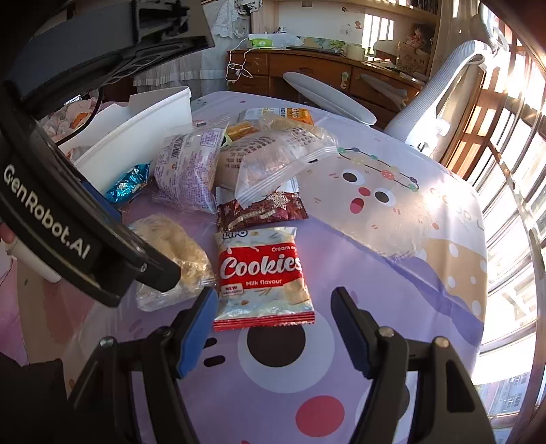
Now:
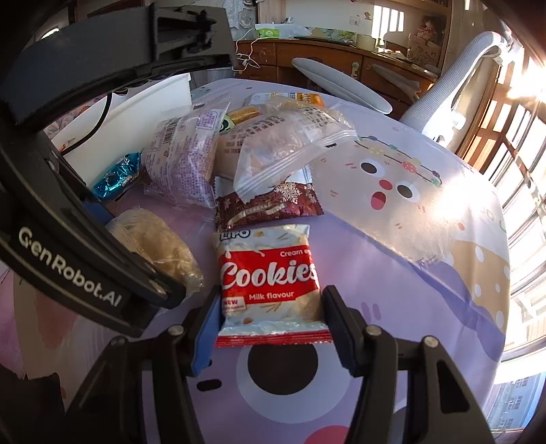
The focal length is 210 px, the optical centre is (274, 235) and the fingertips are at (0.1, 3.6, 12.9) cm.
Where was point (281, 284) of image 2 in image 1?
[272, 273]
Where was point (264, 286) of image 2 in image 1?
[258, 275]
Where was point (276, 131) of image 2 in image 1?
[268, 150]
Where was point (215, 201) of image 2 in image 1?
[216, 207]
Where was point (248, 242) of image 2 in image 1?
[246, 240]
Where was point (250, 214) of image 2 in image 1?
[247, 219]
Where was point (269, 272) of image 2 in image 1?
[262, 264]
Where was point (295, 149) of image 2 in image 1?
[283, 164]
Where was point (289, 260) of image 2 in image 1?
[279, 254]
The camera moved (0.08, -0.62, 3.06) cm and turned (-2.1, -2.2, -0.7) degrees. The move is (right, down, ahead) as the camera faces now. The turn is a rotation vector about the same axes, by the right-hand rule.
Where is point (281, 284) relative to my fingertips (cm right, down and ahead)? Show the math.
Match in image 1: (272, 273)
Lens distortion: small
Without the rotation = (272, 273) rotated by (2.1, 2.2, 0.7) degrees = (280, 265)
Disparity in y = 265 - 284 = -19 px
Pixels from centre = 265 - 235 = 30 px
Depth = (focal length * move down - pixels from centre * move ahead) / disparity = (210 * (-0.62) - 30 * 3.06) / (-19) = (-130.2 - 91.8) / (-19) = -222 / (-19) = 11.7 cm
Right of the camera = (x - centre x) * depth / focal length = (281 - 274) * 11.7 / 210 = 0.4 cm
Down from the camera = (y - centre y) * depth / focal length = (284 - 235) * 11.7 / 210 = 2.7 cm
Offset = (right, down, depth) - fingertips = (0.4, 2.7, 11.7) - (0.1, 3.6, 12.9) = (0.3, -0.9, -1.2) cm
Is that point where the fingertips would close? maybe
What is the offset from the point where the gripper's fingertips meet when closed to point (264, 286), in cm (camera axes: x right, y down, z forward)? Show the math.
Match in image 1: (258, 275)
Lens distortion: small
Without the rotation = (258, 275) rotated by (2.1, 2.2, 0.7) degrees = (266, 267)
Disparity in y = 267 - 286 = -19 px
Pixels from centre = 267 - 235 = 32 px
Depth = (focal length * move down - pixels from centre * move ahead) / disparity = (210 * (-0.62) - 32 * 3.06) / (-19) = (-130.2 - 97.92) / (-19) = -228.12 / (-19) = 12.0 cm
Right of the camera = (x - centre x) * depth / focal length = (264 - 274) * 12.0 / 210 = -0.6 cm
Down from the camera = (y - centre y) * depth / focal length = (286 - 235) * 12.0 / 210 = 2.9 cm
Offset = (right, down, depth) - fingertips = (-0.6, 2.9, 12.0) - (0.1, 3.6, 12.9) = (-0.7, -0.7, -0.9) cm
Is that point where the fingertips would close? yes
